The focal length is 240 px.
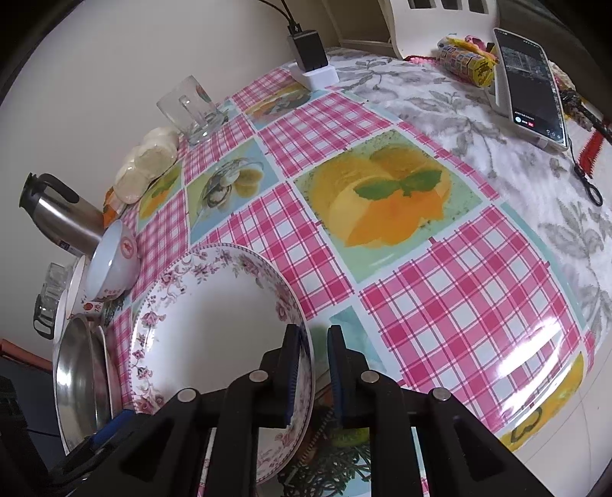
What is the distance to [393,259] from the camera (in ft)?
0.472

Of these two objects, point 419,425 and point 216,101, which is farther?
point 216,101

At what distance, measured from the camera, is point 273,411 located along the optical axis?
6.5 cm

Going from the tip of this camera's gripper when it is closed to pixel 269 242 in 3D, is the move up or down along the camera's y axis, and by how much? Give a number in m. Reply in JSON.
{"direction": "up", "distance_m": 0.058}

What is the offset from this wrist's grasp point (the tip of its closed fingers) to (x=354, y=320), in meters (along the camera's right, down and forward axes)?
(0.025, -0.005, 0.009)

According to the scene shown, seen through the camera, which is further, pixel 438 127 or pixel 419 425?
pixel 438 127

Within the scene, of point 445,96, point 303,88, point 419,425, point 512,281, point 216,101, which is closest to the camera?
point 419,425

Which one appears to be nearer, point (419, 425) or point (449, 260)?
point (419, 425)

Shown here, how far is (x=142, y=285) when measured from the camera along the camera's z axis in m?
0.239

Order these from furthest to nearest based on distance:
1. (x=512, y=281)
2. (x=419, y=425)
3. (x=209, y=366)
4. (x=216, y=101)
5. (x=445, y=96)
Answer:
(x=216, y=101) > (x=445, y=96) > (x=209, y=366) > (x=512, y=281) > (x=419, y=425)

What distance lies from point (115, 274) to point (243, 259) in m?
0.176

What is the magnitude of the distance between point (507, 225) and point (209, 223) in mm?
265

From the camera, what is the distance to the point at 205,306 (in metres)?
0.179

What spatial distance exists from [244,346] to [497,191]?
22.2cm

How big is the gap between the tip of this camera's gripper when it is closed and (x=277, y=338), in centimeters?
2.9

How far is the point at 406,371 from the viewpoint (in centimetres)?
11.4

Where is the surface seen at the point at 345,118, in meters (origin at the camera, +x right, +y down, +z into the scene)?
(0.039, -0.167, 0.219)

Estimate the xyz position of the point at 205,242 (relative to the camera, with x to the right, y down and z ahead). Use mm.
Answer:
(-103, -26, 214)

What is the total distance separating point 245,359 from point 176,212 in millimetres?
219

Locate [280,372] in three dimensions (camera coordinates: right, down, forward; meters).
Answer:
(-0.011, 0.039, 0.083)

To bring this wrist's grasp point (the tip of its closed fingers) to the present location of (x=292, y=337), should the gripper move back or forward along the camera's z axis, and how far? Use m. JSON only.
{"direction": "back", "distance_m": 0.022}

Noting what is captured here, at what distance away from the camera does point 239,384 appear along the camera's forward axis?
0.238ft

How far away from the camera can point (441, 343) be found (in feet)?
0.369

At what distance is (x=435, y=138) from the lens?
169 mm

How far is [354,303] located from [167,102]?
1.357ft

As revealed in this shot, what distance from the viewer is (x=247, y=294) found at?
167mm

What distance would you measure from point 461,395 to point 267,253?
0.166m
